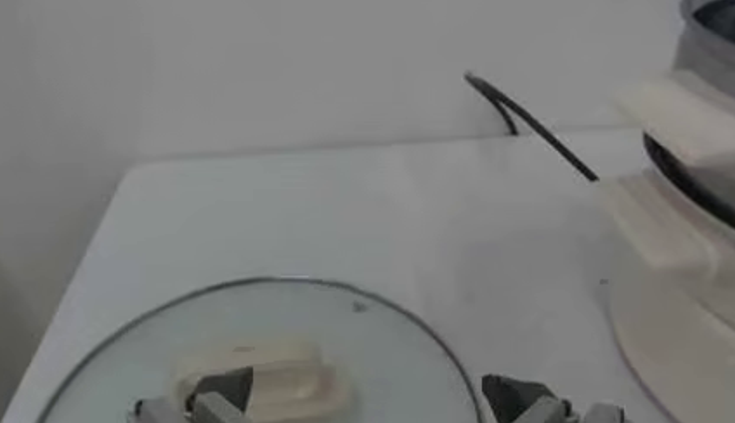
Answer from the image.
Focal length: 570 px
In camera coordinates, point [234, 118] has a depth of 0.635 metres.
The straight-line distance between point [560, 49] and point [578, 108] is 0.079 metres.
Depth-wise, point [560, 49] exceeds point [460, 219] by 0.103 metres.
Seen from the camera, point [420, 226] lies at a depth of 0.534 metres.
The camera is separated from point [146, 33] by 0.575 metres.
